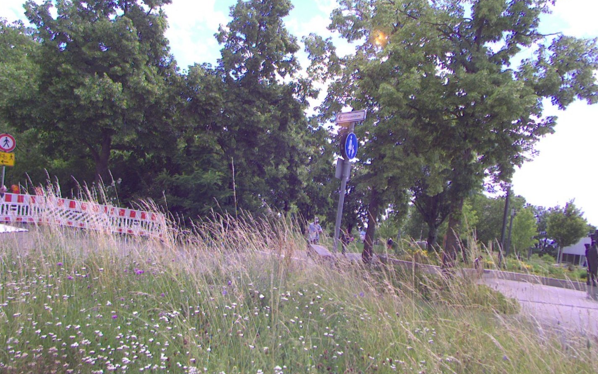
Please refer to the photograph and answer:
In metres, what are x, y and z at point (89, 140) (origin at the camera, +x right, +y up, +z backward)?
(-9.29, 1.94, -18.19)

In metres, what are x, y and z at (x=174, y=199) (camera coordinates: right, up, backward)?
(-4.95, -0.49, -16.20)

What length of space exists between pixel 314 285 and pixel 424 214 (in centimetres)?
2558

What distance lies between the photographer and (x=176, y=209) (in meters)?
20.1

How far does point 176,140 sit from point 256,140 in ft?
11.6

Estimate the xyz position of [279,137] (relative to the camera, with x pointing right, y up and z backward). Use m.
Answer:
(-0.90, 2.07, -18.44)

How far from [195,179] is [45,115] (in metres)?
6.08

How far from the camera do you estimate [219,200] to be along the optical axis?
53.7ft

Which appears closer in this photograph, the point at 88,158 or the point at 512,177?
the point at 512,177

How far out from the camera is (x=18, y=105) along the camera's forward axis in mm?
15512

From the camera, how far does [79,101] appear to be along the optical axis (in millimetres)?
16038

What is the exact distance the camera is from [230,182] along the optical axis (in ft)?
64.7

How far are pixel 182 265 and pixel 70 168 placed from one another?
1833 centimetres

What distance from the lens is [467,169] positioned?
12.1 meters

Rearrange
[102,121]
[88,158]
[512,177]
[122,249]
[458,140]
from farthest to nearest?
[88,158] → [102,121] → [512,177] → [458,140] → [122,249]

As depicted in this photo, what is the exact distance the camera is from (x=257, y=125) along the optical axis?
713 inches

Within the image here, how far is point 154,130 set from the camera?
1702 centimetres

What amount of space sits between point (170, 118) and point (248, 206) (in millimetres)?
4898

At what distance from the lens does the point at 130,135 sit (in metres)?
15.6

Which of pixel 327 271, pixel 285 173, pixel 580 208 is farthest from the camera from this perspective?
pixel 580 208

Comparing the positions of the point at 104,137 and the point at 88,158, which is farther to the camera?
the point at 88,158

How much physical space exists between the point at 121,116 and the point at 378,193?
35.1 ft

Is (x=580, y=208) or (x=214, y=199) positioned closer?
(x=214, y=199)
